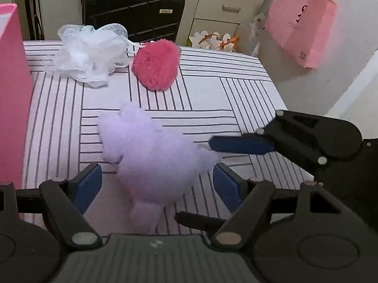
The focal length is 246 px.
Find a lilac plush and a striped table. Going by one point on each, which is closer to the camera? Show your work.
Lilac plush: at (152, 157), depth ~ 20.2 cm
Striped table: at (218, 91), depth ~ 31.9 cm
Compare the depths: 20.2 < 31.9
Answer: lilac plush
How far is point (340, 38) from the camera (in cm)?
62.0
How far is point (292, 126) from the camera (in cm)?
18.5
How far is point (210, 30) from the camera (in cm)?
117.4
